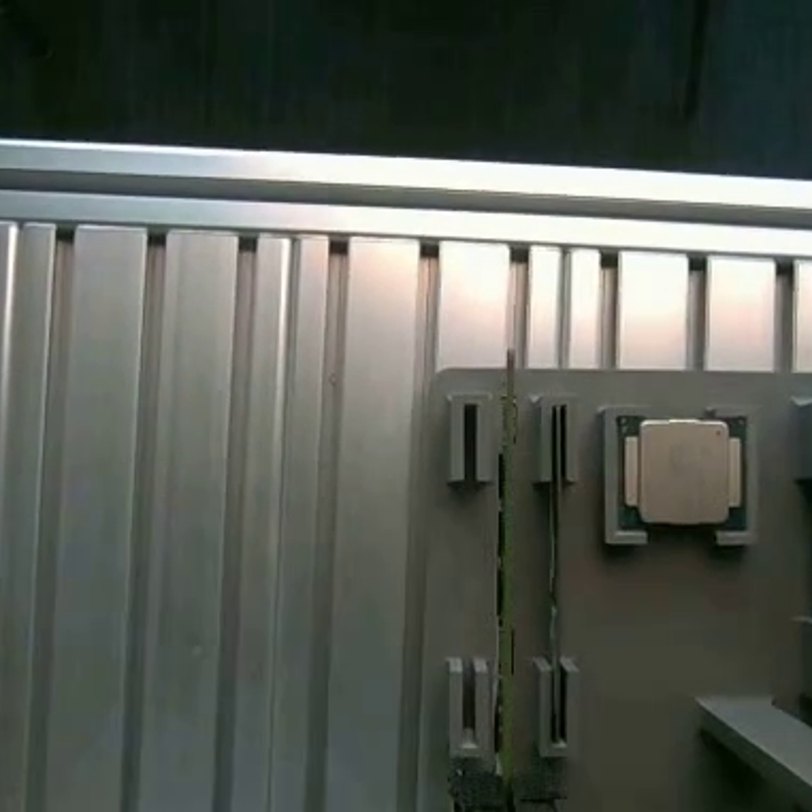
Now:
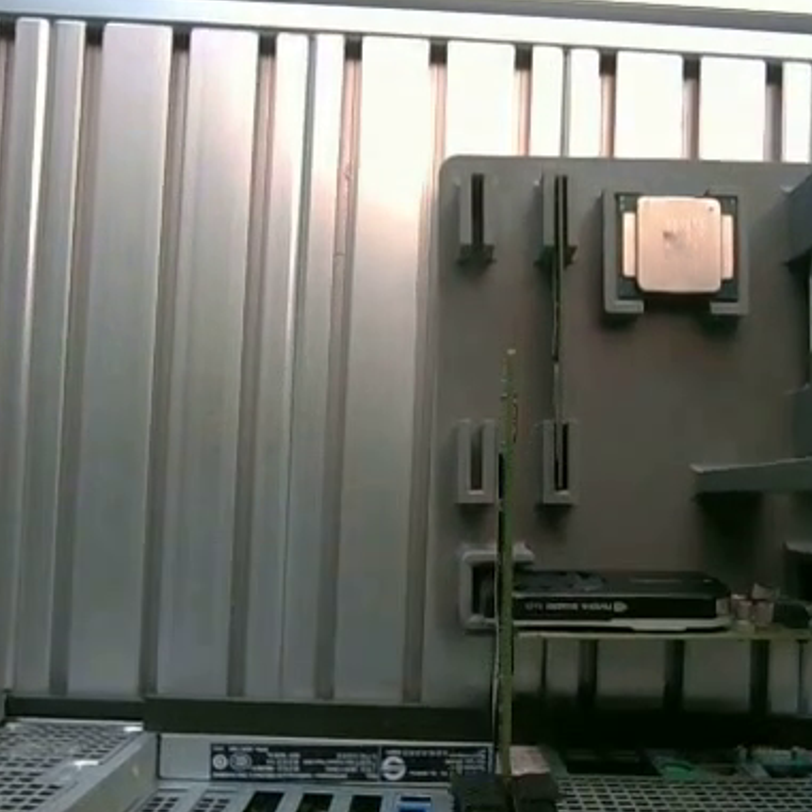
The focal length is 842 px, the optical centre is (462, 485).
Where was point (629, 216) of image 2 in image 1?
[632, 440]
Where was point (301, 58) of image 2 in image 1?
[283, 260]
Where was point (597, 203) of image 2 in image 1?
[598, 419]
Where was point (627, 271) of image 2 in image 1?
[629, 500]
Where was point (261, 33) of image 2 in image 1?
[241, 234]
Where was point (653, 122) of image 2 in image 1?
[657, 329]
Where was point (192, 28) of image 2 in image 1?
[168, 230]
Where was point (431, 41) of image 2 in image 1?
[421, 241]
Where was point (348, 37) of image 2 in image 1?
[333, 237]
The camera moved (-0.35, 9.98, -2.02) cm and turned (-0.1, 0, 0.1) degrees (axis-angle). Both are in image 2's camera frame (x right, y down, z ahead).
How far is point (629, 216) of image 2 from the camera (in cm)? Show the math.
In image 1: (632, 440)
Lens distortion: small
With the camera's turn undone = (632, 440) rotated by (0.1, 0, -0.1) degrees = (632, 438)
Disparity in y = 438 - 216 = 222 px
Pixels from centre = 438 - 485 = -47 px
Depth = (focal length * move down - pixels from centre * move ahead) / disparity = (842 * 9.98 - (-47) * (-2.02)) / 222 = (8403.16 - 94.94) / 222 = 8308.22 / 222 = 37.4 cm
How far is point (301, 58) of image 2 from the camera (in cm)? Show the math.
In image 1: (283, 260)
Lens distortion: small
With the camera's turn undone = (283, 260) rotated by (0.1, 0, -0.1) degrees = (283, 259)
Disparity in y = 259 - 58 = 201 px
Pixels from centre = 259 - 485 = -226 px
Depth = (focal length * move down - pixels from centre * move ahead) / disparity = (842 * 9.98 - (-226) * (-2.02)) / 201 = (8403.16 - 456.52) / 201 = 7946.64 / 201 = 39.5 cm
